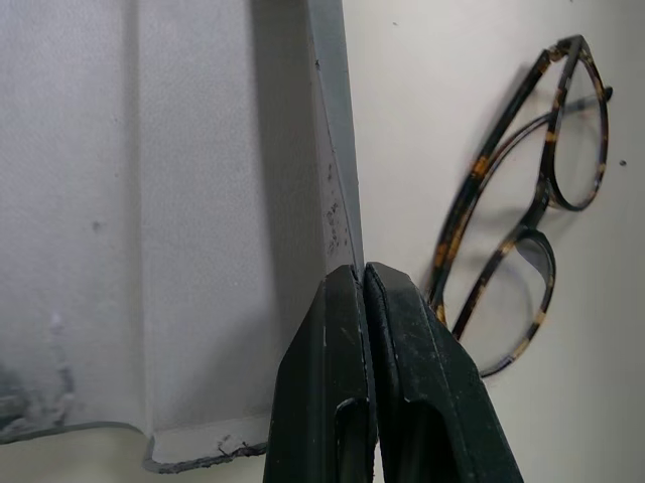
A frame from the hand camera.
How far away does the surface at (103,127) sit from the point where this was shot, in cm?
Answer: 11.6 cm.
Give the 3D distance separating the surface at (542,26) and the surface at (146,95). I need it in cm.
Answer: 14.3 cm.
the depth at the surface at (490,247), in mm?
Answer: 141 mm.
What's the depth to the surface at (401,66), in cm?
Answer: 14.0 cm.
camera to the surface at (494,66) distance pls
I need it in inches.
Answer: 5.7 in.
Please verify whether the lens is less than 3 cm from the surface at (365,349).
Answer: No.
